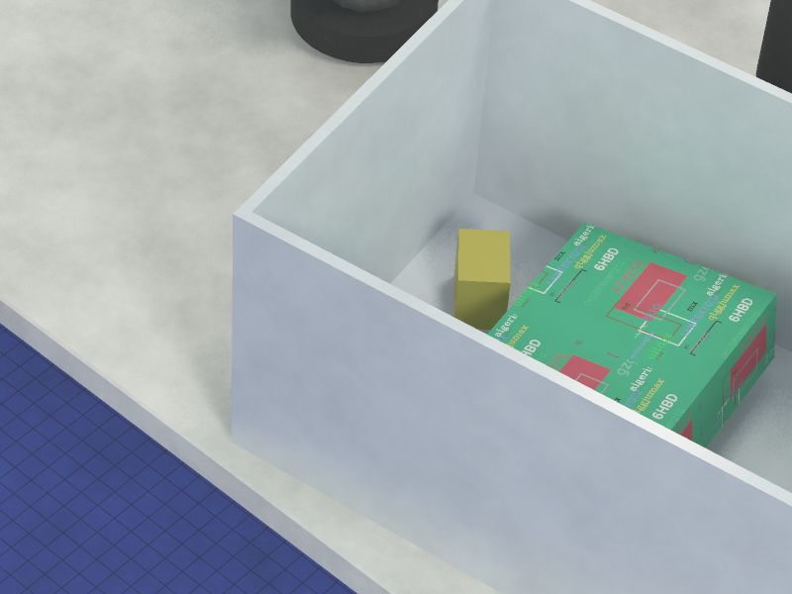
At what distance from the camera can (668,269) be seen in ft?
5.866

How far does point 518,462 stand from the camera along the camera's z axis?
5.218ft

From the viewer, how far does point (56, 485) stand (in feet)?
8.332

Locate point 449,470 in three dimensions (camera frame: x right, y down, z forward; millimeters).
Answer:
(34, 108, 1637)

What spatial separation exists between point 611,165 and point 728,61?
25.9 centimetres

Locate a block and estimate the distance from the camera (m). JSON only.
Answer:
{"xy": [481, 277], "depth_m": 1.803}

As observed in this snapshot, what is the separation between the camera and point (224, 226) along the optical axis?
189.5 cm

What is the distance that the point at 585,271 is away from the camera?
5.880 ft

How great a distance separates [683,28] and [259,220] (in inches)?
23.00

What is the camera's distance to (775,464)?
1768 mm

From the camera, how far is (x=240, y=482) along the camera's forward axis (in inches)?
68.67

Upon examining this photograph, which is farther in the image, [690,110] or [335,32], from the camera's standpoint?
[335,32]

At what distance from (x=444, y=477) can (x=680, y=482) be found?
188 mm

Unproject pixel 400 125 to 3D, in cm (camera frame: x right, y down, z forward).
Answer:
(0.3, -11.4, 174.4)

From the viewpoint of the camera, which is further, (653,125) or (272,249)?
(653,125)

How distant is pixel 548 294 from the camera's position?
177.8 centimetres

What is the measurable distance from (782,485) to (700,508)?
0.832ft

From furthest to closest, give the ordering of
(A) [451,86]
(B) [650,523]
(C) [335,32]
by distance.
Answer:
(C) [335,32]
(A) [451,86]
(B) [650,523]
